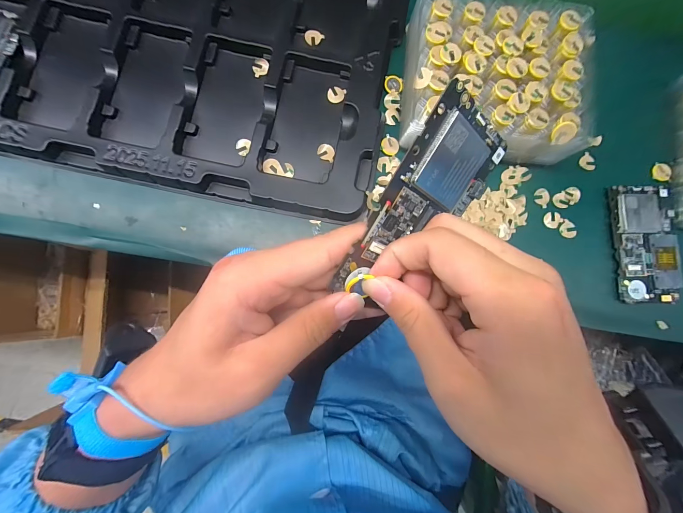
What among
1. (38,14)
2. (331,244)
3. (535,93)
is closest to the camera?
(331,244)

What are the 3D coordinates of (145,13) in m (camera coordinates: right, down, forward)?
(-0.210, -0.260, 0.314)

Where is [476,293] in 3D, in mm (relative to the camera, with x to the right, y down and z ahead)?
(56, 15, 122)

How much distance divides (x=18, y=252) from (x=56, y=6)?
2.857ft

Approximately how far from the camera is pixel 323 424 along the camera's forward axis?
343 mm

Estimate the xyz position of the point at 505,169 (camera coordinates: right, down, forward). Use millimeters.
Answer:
(178, -94, 319)

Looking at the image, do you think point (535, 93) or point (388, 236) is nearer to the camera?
point (388, 236)

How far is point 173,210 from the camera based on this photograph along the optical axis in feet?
0.981

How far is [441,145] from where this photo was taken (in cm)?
15.1

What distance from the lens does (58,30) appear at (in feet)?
1.016

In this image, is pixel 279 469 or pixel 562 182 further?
pixel 562 182

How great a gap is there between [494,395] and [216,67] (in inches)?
14.80

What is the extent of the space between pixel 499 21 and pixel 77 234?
466mm

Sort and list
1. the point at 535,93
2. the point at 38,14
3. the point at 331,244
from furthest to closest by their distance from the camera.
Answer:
the point at 38,14
the point at 535,93
the point at 331,244

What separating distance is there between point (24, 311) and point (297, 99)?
1.114 m

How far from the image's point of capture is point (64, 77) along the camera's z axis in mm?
312

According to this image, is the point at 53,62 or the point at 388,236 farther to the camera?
the point at 53,62

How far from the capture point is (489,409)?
0.124 metres

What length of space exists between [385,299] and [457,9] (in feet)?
1.029

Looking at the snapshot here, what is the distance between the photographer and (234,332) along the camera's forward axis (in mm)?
141

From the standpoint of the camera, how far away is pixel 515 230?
312 mm

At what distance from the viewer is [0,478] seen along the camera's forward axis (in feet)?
0.616

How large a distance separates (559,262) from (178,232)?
404 mm
